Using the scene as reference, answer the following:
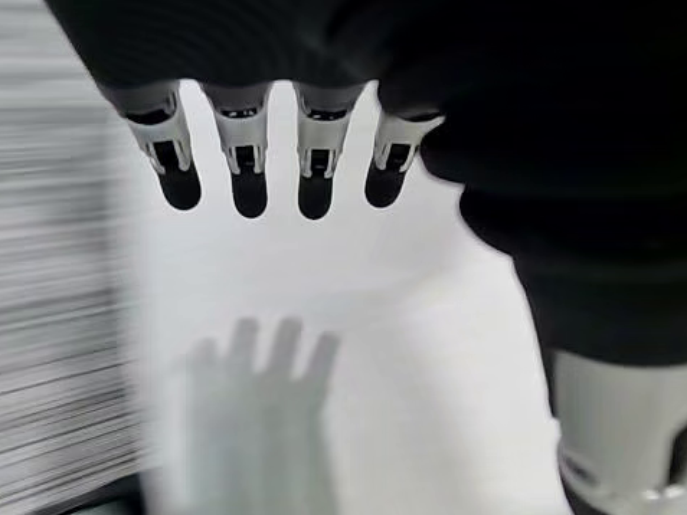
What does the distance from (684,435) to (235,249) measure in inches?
8.68

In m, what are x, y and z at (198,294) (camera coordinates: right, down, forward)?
(-0.086, 0.022, 0.261)

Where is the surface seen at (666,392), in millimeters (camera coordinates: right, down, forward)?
(49, 21, 71)

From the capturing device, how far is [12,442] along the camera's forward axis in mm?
464

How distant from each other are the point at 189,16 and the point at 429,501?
0.241m

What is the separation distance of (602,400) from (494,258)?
23.0cm

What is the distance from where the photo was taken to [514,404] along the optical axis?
271mm

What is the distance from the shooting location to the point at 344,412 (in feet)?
0.760

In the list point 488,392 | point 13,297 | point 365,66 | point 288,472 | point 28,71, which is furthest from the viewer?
point 28,71

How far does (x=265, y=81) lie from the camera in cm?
8.9

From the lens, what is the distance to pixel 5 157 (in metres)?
0.568

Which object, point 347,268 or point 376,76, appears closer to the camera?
point 376,76

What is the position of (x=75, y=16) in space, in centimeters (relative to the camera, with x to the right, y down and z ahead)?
(-4.0, -3.6, 7.0)

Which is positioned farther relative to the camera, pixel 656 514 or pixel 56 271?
pixel 56 271

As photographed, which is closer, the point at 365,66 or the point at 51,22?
the point at 365,66

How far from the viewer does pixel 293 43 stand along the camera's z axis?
0.248 feet

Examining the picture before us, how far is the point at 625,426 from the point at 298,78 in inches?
3.28

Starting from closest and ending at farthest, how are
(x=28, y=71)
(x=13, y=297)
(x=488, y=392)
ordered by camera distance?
(x=488, y=392) → (x=13, y=297) → (x=28, y=71)

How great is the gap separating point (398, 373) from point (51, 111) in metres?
0.622

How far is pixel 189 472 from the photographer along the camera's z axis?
23.7 cm

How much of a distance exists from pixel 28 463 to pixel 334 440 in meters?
0.445

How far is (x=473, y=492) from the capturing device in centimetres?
24.2

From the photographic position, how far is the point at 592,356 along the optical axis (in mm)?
73
